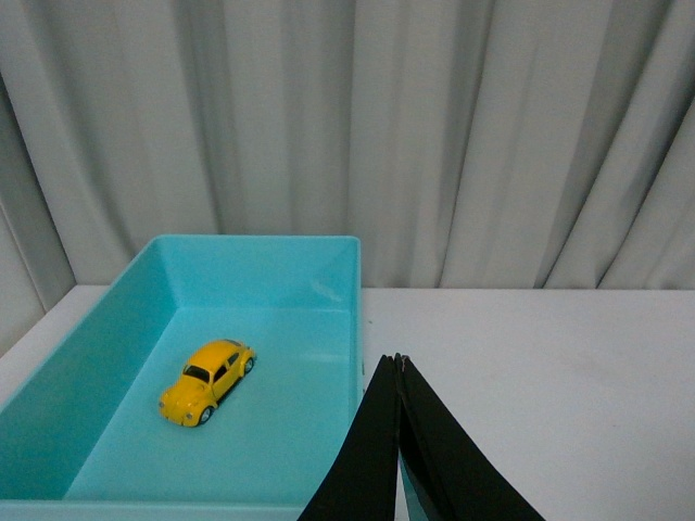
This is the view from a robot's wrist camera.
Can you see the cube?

Nope

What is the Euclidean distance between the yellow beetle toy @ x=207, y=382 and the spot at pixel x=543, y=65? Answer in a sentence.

I'd say 446 millimeters.

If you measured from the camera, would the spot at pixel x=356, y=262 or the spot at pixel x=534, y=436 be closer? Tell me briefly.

The spot at pixel x=534, y=436, it seems.

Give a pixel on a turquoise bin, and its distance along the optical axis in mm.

x=327, y=253, 506 millimeters

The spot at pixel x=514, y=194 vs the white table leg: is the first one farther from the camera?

I can't find the white table leg in this picture.

